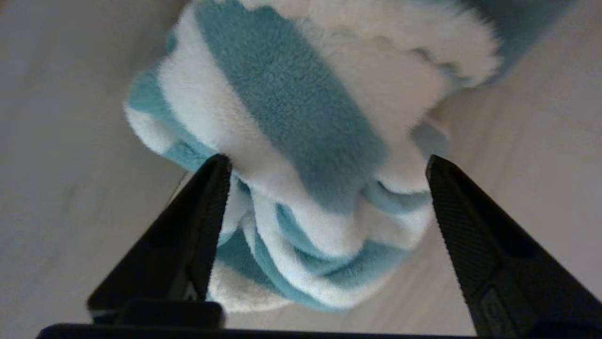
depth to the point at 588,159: 7.4 inches
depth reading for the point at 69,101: 5.3 inches
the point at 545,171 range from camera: 7.6 inches
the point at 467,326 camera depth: 7.5 inches
